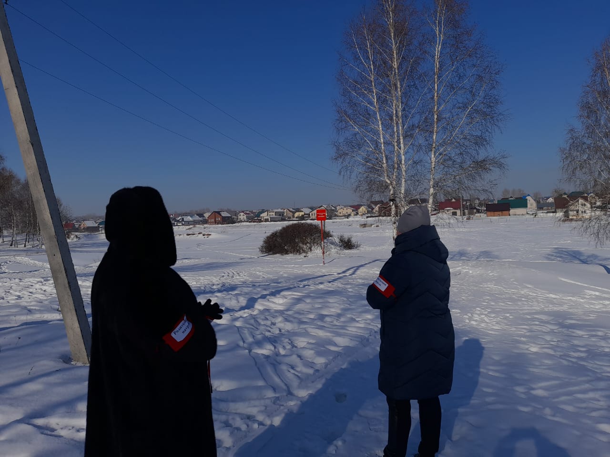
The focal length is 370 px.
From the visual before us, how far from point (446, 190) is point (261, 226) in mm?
55664

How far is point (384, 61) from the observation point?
11883 mm

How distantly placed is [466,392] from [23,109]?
5034 mm

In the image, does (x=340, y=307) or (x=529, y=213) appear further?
(x=529, y=213)

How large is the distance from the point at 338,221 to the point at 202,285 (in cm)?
6601

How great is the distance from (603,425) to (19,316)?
24.2 ft

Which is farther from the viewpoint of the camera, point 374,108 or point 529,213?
point 529,213

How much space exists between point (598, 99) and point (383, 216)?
8134 mm

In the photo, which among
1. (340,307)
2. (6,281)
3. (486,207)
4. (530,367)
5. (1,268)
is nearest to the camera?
(530,367)

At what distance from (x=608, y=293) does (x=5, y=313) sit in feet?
39.7

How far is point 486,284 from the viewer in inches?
406

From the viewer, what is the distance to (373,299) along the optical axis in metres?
2.34

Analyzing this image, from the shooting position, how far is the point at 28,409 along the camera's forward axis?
271 centimetres

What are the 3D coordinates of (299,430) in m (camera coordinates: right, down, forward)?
(-0.04, 1.58, 2.88)

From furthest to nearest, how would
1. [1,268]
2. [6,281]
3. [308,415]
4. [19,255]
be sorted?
[19,255] → [1,268] → [6,281] → [308,415]

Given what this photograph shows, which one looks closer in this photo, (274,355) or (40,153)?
(40,153)

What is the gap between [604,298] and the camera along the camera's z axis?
328 inches

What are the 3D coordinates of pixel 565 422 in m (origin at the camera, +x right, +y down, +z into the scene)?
(2.09, 1.56, 2.96)

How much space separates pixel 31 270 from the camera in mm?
15133

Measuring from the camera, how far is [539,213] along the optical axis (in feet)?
230

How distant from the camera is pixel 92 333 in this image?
1.52 meters

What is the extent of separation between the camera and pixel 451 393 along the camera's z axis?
142 inches

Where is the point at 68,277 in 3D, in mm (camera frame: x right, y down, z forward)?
(-2339, 484, 3664)
